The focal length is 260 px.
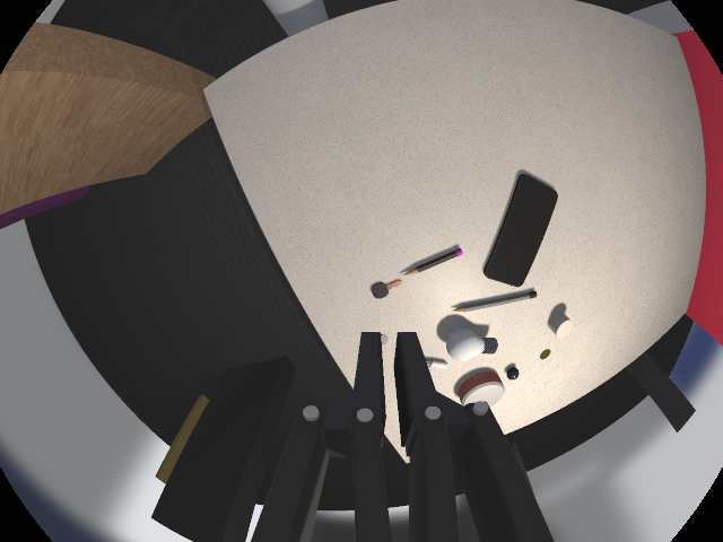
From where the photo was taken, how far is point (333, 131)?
26.4 cm

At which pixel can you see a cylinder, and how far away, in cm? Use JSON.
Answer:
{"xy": [559, 324], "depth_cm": 32.6}

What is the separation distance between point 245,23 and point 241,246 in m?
1.267

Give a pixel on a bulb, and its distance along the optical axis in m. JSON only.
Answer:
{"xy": [469, 344], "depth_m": 0.322}

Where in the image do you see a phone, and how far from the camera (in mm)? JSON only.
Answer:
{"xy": [521, 232], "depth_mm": 293}

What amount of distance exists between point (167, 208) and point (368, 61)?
152.5 centimetres

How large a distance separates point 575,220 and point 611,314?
275 millimetres

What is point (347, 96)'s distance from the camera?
0.808 feet

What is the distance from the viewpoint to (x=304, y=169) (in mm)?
282

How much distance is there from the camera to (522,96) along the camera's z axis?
0.228 metres

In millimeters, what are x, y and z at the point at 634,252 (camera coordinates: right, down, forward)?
(539, -37, 297)

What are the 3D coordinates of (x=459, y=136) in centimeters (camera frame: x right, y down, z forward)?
(11.6, -16.0, 25.9)

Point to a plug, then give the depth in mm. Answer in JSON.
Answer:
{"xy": [436, 364], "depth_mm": 378}

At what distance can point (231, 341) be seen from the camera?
155.3 cm

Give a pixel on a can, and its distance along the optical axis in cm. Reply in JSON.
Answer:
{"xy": [481, 388], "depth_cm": 37.2}

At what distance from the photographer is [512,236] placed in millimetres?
296

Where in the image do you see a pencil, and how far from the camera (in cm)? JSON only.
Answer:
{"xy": [435, 262], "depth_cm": 31.4}

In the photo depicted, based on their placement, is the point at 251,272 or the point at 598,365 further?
the point at 251,272

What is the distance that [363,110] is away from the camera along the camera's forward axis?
0.253m

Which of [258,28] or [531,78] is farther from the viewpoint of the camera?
[258,28]

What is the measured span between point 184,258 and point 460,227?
1.585 m

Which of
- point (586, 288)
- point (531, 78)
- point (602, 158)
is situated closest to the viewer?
point (531, 78)

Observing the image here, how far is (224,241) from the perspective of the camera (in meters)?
1.271
